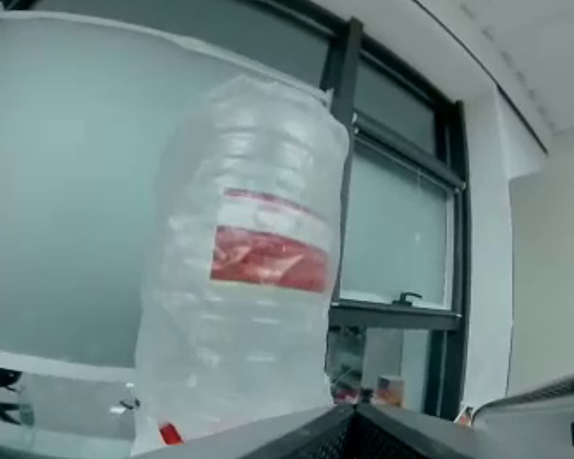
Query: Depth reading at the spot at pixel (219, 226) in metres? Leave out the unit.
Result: 0.267
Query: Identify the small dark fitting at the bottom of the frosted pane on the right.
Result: A window handle
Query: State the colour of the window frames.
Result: The window frames are dark grey.
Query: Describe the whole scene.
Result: A large, translucent plastic-wrapped package with a red and white label stands in front of frosted windows in an indoor space. The windows have dark frames, and pale walls and a ceiling are visible on the right. Dark edges, probably part of the gripper, show at the bottom of the view.
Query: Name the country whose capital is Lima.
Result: Peru
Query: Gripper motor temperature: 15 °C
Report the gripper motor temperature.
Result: The gripper motor temperature is 15 °C.
